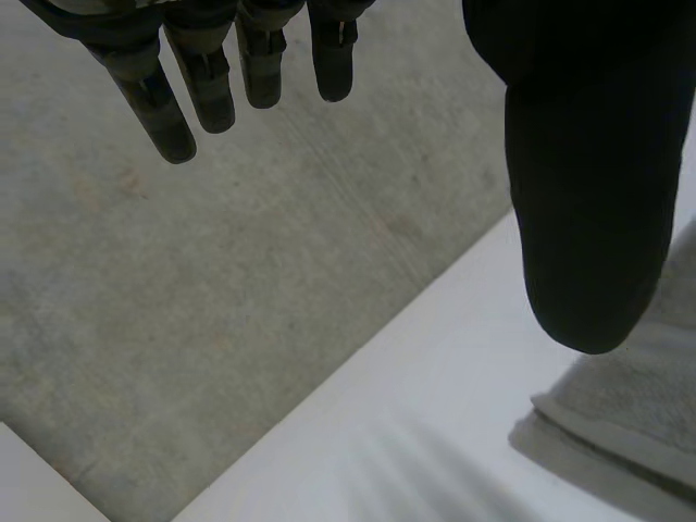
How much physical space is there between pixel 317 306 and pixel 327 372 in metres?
0.11

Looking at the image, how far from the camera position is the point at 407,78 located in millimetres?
702

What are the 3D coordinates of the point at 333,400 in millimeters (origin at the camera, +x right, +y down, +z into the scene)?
(-22, 192, 600)

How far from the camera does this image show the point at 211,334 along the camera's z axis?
2.048 feet

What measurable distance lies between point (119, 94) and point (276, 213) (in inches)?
10.60

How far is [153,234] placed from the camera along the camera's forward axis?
60.1 cm

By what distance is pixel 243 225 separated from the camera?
0.63m

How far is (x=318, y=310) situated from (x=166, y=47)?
44.0cm

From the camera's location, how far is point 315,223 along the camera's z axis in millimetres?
664

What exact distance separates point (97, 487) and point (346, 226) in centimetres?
51.3

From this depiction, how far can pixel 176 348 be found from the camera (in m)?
0.61

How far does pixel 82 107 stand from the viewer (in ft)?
1.88

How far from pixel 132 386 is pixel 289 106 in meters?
0.47

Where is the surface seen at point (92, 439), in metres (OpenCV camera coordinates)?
(-0.354, 0.242, 0.584)

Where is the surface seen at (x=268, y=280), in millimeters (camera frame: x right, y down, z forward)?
(-122, 23, 645)

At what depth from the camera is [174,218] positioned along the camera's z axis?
1.994 feet

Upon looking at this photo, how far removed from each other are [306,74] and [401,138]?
0.595 ft

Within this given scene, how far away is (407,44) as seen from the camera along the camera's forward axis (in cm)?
70.1

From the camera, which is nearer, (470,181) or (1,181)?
(1,181)
